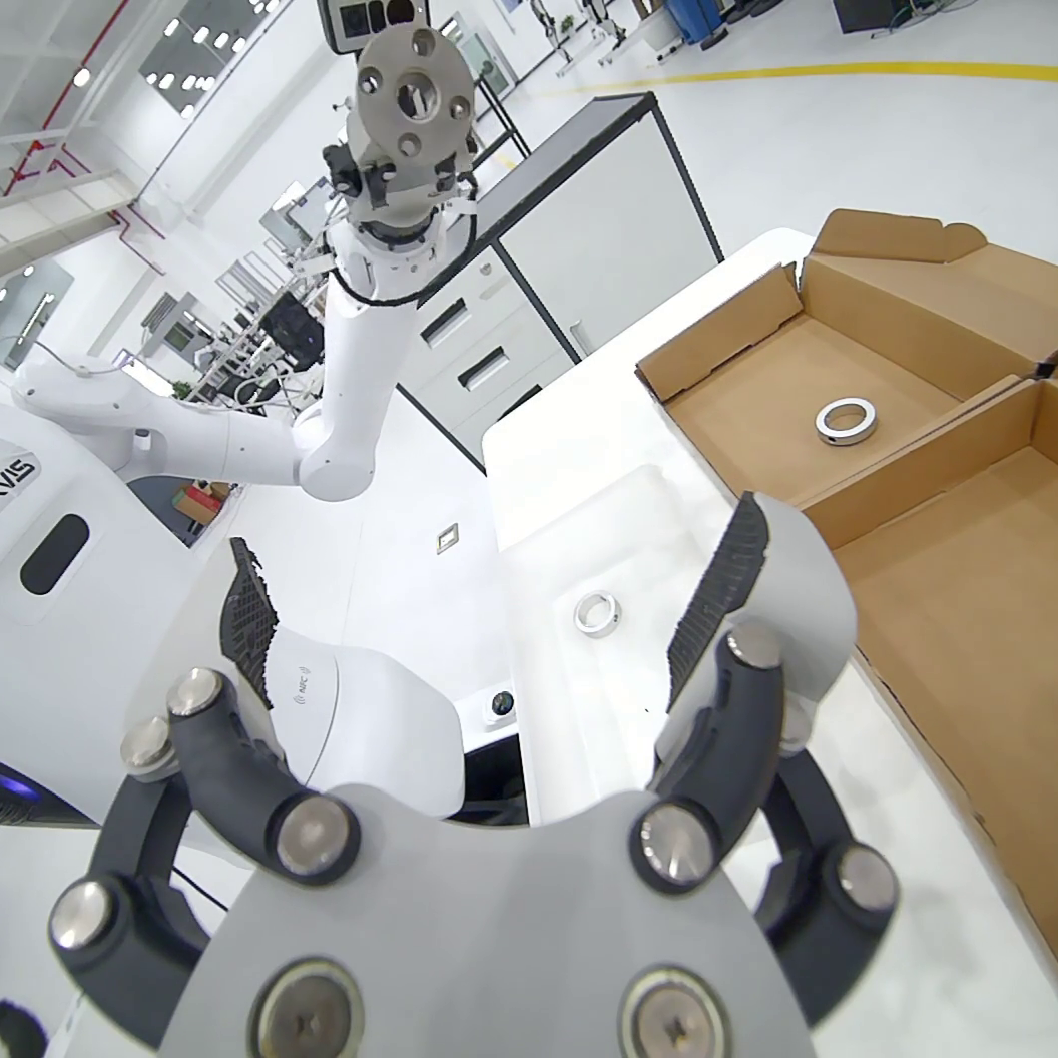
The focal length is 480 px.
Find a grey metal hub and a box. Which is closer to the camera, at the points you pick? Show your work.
Grey metal hub: at (309, 1012), depth ≈ 4.2 cm
Box: at (999, 552), depth ≈ 31.5 cm
Compare the depths: 4.2 < 31.5
Closer to the camera: grey metal hub
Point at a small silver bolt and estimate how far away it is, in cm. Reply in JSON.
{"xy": [81, 913], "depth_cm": 5.1}
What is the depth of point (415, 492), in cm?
280.6
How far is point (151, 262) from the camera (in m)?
5.523
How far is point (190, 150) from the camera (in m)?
5.109
